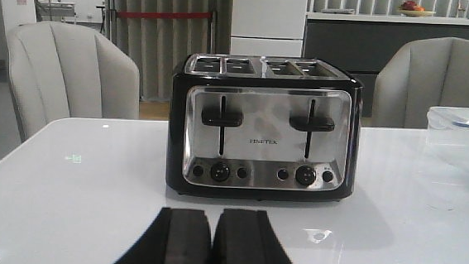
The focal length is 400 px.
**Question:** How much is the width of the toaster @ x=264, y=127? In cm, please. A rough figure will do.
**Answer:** 25 centimeters

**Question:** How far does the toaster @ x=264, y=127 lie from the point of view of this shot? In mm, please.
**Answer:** 534 millimeters

